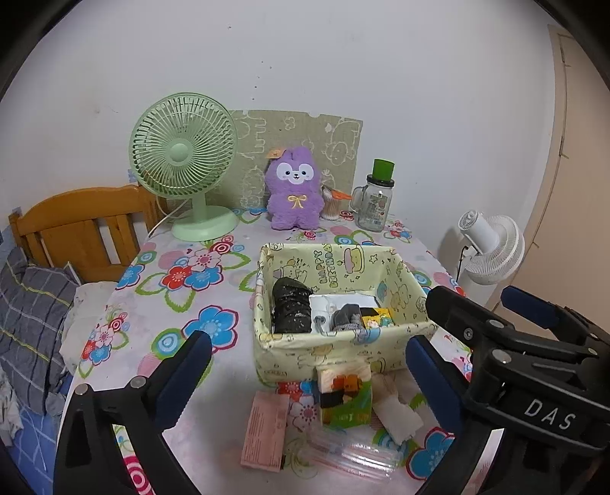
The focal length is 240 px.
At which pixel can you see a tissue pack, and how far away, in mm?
(345, 396), 206 mm

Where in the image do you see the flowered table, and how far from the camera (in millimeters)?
[179,305], 334 millimeters

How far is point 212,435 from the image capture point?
0.612 ft

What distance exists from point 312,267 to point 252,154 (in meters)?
0.417

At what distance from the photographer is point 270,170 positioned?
1.782 ft

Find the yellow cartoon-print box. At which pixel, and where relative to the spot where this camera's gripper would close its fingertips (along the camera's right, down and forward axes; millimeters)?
(336, 347), offset (27, 41, 80)

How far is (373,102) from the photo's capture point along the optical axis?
523 millimetres

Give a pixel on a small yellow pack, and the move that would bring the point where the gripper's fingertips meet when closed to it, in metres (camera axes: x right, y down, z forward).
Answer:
[378,318], offset (0.098, 0.037, 0.178)

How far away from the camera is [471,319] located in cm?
8.2

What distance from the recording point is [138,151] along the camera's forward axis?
31.4cm

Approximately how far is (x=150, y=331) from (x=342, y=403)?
0.280 meters

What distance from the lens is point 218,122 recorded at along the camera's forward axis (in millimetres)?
339

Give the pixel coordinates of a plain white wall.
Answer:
(343, 57)

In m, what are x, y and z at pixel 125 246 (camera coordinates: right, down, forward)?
(-0.607, -0.066, 0.607)

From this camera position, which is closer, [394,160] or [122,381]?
[122,381]

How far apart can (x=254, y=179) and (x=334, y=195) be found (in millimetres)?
230

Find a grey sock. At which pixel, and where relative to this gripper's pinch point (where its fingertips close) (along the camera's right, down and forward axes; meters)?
[345,316], offset (0.045, 0.024, 0.138)

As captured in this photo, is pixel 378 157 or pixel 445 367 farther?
pixel 378 157

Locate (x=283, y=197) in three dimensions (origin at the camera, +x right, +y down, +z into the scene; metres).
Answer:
(-0.056, -0.162, 0.533)

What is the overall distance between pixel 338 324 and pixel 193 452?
225 mm

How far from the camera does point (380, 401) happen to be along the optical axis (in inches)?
8.77

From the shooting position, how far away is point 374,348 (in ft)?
0.737

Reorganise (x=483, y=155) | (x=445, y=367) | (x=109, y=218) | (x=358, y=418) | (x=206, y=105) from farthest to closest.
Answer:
(x=483, y=155)
(x=109, y=218)
(x=206, y=105)
(x=358, y=418)
(x=445, y=367)
